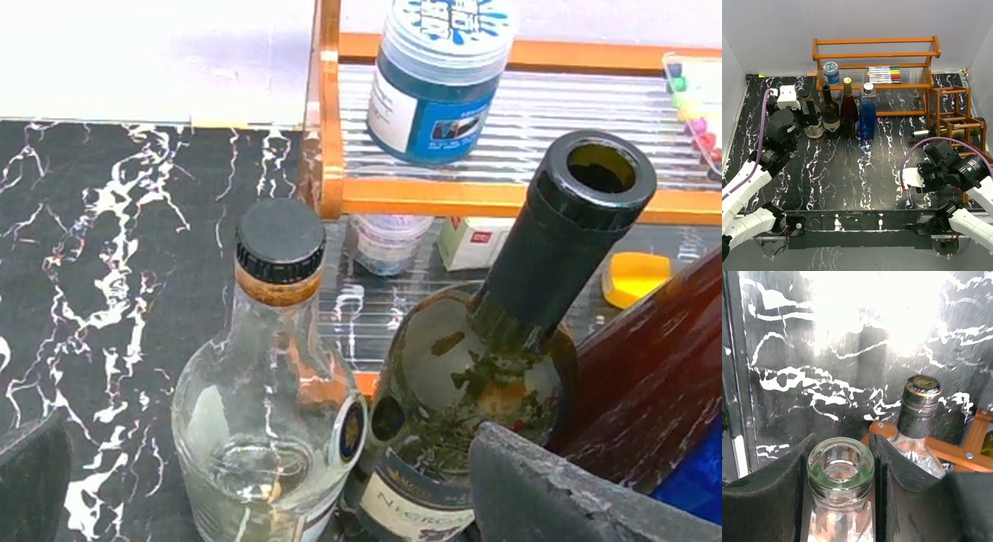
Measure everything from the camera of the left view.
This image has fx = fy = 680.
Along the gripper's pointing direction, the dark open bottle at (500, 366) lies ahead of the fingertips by 7 cm.
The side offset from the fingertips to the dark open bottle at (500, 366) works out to 8 cm right.
